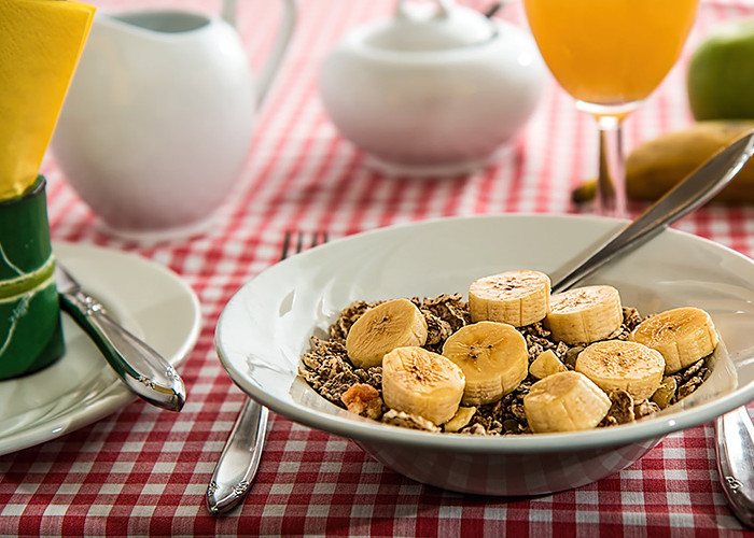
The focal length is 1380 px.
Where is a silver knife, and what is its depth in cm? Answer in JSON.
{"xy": [122, 348], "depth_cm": 55.0}
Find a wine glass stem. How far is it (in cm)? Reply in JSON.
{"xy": [611, 168], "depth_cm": 68.8}
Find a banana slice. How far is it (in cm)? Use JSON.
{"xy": [623, 367], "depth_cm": 47.5}
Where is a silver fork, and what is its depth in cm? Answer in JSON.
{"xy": [248, 428], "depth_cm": 52.4}
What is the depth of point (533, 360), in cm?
49.1
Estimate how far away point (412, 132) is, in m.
0.802
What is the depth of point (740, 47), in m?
0.809
